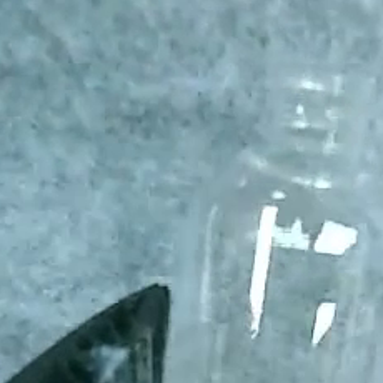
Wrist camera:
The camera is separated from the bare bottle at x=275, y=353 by 16.6 cm.
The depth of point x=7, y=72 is 14.7 cm.
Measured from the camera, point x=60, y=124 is 15.1 cm away.
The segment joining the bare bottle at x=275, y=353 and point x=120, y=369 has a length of 6.8 cm.
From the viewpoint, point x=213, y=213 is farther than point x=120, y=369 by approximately 5.0 cm.
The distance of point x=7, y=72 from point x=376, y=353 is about 9.9 cm.
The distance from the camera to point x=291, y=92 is 14.7 cm.
